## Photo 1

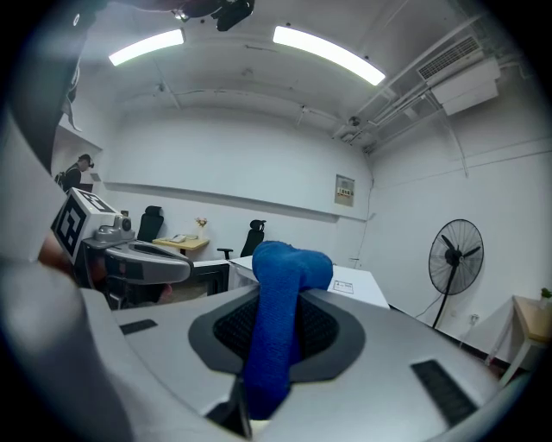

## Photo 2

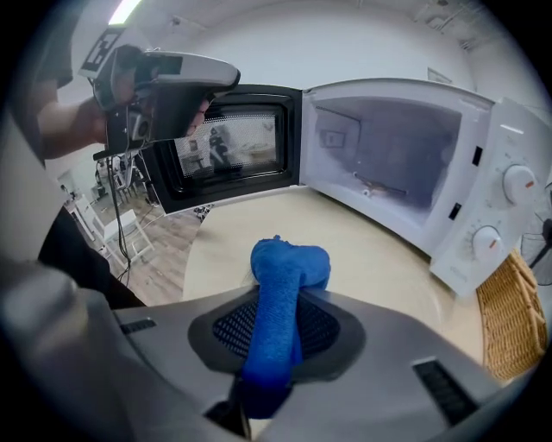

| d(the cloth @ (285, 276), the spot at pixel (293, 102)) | 33 cm |
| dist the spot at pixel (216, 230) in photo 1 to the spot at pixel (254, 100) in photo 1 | 225 cm |
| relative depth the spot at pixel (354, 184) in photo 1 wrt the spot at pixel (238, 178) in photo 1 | 37 cm |
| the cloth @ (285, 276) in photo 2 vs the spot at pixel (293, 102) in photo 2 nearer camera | the cloth @ (285, 276) in photo 2 |
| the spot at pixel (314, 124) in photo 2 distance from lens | 26 cm |
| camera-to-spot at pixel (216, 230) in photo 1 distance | 197 cm |
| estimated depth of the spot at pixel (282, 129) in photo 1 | 202 cm |
